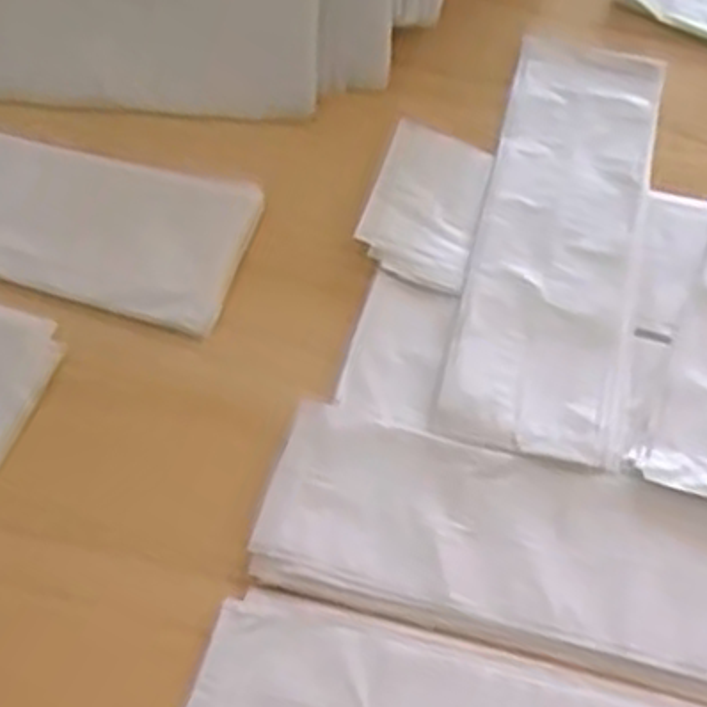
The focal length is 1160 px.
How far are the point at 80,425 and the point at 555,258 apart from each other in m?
0.241

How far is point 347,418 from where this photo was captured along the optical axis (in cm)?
53.2

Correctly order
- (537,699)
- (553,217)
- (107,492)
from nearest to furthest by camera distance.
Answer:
1. (537,699)
2. (107,492)
3. (553,217)

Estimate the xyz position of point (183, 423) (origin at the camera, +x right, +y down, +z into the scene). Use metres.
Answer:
(-0.080, 0.033, 0.549)

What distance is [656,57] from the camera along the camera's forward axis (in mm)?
631

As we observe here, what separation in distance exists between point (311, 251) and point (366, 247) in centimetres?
3.0

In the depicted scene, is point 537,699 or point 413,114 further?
point 413,114

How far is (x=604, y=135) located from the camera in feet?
1.997

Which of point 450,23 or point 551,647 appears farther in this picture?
point 450,23

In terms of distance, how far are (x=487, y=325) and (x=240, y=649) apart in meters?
0.189

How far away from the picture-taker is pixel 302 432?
533mm

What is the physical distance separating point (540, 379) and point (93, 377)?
0.691ft

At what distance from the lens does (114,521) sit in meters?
0.526

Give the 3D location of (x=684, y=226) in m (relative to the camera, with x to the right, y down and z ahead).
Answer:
(0.166, -0.063, 0.583)

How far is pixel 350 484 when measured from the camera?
518mm

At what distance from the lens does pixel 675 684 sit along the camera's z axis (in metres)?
0.480

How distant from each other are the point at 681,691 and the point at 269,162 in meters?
0.331

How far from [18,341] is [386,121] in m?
0.218

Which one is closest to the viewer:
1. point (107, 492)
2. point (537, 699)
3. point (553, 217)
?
point (537, 699)

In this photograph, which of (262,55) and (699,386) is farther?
(262,55)

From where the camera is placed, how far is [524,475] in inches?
20.44

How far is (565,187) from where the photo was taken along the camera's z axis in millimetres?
593

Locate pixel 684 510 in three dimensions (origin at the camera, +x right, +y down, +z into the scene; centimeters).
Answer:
(14.8, 7.0, 51.0)
